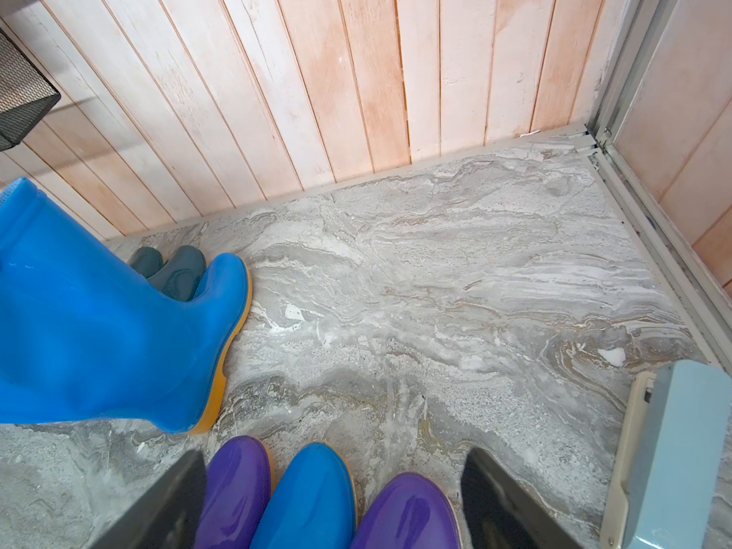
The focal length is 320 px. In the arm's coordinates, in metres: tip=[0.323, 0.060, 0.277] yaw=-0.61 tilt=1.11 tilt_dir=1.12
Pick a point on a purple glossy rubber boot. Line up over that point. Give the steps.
Purple glossy rubber boot: at (407, 537)
Spot straight below the gripper: (418, 509)
Error right in the picture ≈ -0.010 m
Error up in the picture ≈ -0.018 m
Picture right, in the arm's axes = (cos(yaw), sin(yaw)) = (cos(-0.61), sin(-0.61)) = (0.820, -0.573)
Picture up, in the arm's axes = (-sin(yaw), cos(yaw)) = (0.573, 0.820)
Move = error right · picture right + error up · picture up = -0.010 · (0.820, -0.573) + (-0.018) · (0.573, 0.820) = (-0.019, -0.009) m
Goal = tip + move = (0.323, 0.060) + (-0.019, -0.009) = (0.304, 0.051) m
Length of the move = √((-0.019)² + (-0.009)²) = 0.021 m
Lined up already (within 0.02 m)? 0.021 ≥ 0.02, so no
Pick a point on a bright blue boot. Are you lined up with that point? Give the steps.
Bright blue boot: at (61, 341)
Spot straight below the gripper: (418, 509)
Error right in the picture ≈ -0.230 m
Error up in the picture ≈ 0.092 m
Picture right, in the arm's axes = (cos(yaw), sin(yaw)) = (cos(-0.61), sin(-0.61)) = (0.820, -0.573)
Picture up, in the arm's axes = (-sin(yaw), cos(yaw)) = (0.573, 0.820)
Move = error right · picture right + error up · picture up = -0.230 · (0.820, -0.573) + 0.092 · (0.573, 0.820) = (-0.136, 0.207) m
Goal = tip + move = (0.323, 0.060) + (-0.136, 0.207) = (0.187, 0.267) m
Length of the move = √((-0.136)² + 0.207²) = 0.248 m
Lined up (within 0.02 m)? 0.248 ≥ 0.02, so no
